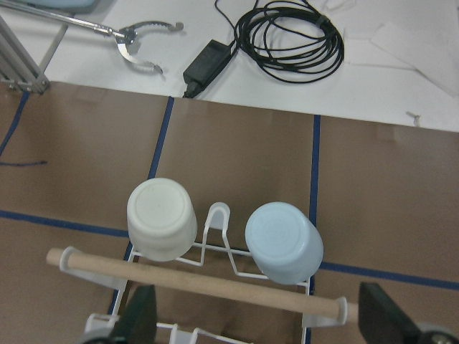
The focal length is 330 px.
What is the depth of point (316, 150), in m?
0.50
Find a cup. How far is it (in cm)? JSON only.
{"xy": [284, 243], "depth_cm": 29.2}
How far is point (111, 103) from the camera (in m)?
0.54
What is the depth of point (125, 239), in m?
0.45
